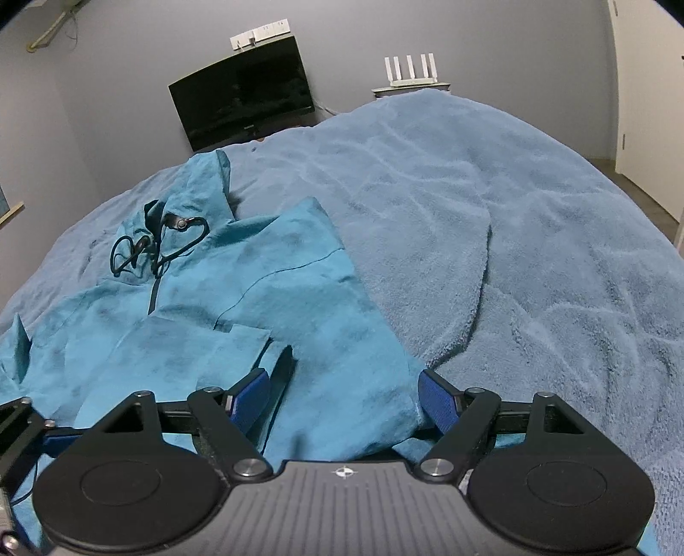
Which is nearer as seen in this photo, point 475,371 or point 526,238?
point 475,371

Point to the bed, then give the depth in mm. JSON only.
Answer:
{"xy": [535, 239], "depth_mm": 327}

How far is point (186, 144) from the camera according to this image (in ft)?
5.858

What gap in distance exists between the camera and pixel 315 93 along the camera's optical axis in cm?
165.6

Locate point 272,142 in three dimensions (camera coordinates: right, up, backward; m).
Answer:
(-0.223, 0.476, -0.898)

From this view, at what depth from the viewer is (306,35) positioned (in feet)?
4.659

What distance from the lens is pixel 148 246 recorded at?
0.481m

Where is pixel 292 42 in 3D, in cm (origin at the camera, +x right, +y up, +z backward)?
(-30.4, 146.2, -140.5)

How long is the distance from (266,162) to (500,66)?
72.36 inches

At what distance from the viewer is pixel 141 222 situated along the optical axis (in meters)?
0.496

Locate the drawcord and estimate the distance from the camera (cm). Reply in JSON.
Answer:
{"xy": [168, 257], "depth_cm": 46.1}

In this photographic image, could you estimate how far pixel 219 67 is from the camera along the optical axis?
1.449 m

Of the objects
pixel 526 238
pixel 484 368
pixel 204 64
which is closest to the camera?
pixel 484 368

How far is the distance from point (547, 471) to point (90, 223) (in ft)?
4.265

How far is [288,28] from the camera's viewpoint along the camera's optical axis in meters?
1.383

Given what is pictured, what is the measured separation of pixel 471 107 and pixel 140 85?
2.122m

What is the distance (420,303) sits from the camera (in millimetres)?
291

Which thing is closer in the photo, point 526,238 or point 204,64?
point 526,238

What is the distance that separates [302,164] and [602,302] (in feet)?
2.089

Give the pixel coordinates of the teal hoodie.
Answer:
(274, 299)
